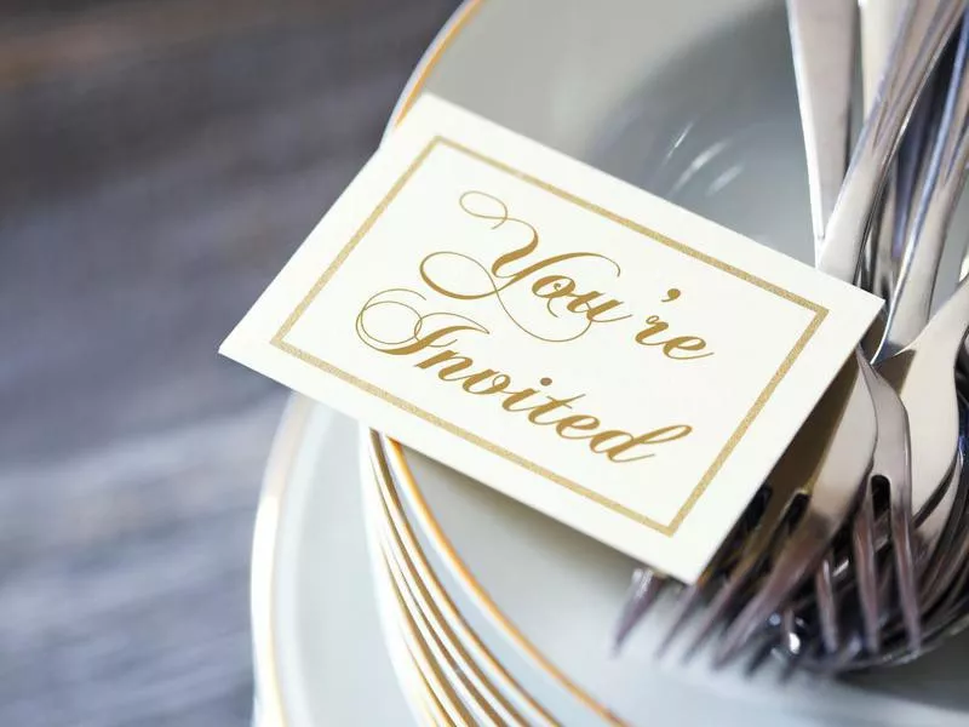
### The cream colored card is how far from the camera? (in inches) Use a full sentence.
The z-distance from the camera to the cream colored card is 12 inches.

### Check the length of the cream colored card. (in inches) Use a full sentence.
The longest side of the cream colored card is approximately 3 inches.

